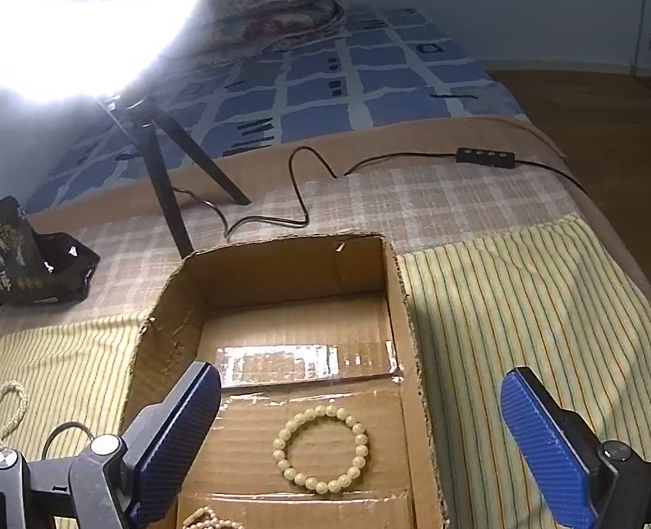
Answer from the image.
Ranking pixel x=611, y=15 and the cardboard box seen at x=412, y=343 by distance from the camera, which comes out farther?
pixel x=611, y=15
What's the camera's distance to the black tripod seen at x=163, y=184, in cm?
35.7 cm
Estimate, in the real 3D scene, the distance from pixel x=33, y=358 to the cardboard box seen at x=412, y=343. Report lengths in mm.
399 mm
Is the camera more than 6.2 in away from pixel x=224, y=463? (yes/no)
yes
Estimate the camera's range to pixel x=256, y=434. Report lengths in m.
0.248 m
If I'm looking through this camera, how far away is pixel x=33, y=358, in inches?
13.3 in
